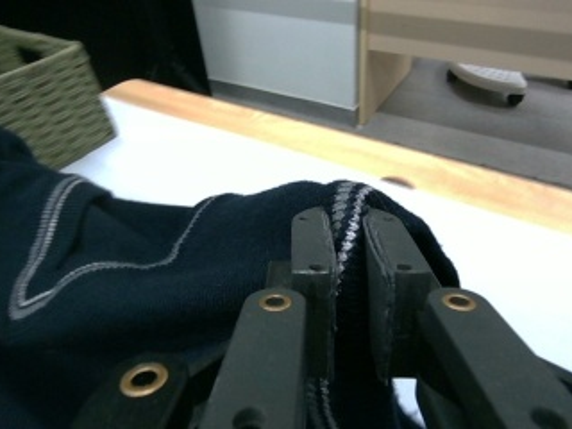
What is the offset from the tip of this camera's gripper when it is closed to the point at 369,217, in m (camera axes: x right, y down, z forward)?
(0.007, -0.006, -0.007)

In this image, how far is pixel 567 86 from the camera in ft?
5.564

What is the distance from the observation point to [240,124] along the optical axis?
567 mm

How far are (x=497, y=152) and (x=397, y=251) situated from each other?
1548 millimetres

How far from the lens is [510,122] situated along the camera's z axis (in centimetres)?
153.5

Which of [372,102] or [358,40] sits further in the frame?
[372,102]

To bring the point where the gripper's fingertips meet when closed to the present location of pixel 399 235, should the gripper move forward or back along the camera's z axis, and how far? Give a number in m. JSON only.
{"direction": "back", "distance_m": 0.021}

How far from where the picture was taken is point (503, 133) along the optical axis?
1487mm

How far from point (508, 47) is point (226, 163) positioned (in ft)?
3.738

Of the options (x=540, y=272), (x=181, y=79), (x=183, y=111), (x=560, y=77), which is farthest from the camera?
(x=181, y=79)

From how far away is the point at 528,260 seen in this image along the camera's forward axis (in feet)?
1.040

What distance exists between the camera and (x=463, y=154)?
1416 millimetres

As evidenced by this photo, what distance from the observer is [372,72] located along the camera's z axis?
5.039 ft

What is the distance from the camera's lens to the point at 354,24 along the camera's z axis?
1.353 metres

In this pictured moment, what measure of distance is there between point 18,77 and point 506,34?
1276 millimetres

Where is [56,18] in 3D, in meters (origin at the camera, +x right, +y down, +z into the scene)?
(-0.712, -0.609, 1.241)

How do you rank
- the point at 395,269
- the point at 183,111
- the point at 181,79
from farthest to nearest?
the point at 181,79, the point at 183,111, the point at 395,269

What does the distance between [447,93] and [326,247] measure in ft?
6.257

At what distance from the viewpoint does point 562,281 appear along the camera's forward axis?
0.298m

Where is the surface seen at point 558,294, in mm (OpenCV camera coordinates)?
(214, 62, 291)

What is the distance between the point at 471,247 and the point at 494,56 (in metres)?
1.148

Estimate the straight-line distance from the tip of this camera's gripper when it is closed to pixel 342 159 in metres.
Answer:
0.380

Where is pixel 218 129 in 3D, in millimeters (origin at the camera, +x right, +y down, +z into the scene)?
(-95, -122, 563)

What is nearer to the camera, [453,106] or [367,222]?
[367,222]

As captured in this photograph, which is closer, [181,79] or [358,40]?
[358,40]

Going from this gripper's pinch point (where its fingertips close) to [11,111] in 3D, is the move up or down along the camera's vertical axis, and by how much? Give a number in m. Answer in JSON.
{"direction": "up", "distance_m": 0.116}

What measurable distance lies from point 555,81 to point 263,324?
7.219 ft
